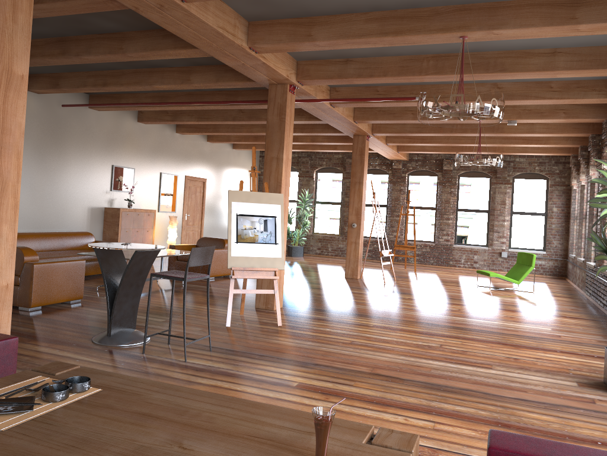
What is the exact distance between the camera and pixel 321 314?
23.0 ft

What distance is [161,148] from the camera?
12485 mm

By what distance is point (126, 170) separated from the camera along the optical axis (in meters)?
11.3

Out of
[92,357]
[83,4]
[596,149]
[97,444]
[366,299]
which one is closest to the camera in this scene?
[97,444]

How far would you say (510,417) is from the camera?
3.68 metres

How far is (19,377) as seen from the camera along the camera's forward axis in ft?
7.52

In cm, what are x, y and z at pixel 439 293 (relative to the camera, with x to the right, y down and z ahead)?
(253, 167, 977)

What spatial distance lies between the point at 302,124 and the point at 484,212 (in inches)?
256

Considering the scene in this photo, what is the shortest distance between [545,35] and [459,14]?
2.66 feet

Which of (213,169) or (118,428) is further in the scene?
(213,169)

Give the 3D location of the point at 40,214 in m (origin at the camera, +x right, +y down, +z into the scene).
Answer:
(-4.67, 0.18, 9.30)

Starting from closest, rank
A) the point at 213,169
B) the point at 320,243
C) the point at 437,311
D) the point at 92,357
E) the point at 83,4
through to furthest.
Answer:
the point at 92,357 → the point at 83,4 → the point at 437,311 → the point at 213,169 → the point at 320,243

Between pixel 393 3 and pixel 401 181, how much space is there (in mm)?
11060

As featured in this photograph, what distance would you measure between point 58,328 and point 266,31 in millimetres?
3804

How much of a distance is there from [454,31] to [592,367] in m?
3.54

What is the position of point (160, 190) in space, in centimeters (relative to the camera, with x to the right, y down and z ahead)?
(-339, -30, 1250)

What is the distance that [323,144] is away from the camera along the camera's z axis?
1471 cm

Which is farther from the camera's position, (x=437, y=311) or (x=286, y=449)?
(x=437, y=311)

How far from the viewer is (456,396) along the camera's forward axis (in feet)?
13.3

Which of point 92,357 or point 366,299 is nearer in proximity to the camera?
point 92,357

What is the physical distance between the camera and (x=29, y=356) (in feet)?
14.5

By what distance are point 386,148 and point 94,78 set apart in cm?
723

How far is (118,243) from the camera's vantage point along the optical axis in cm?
531
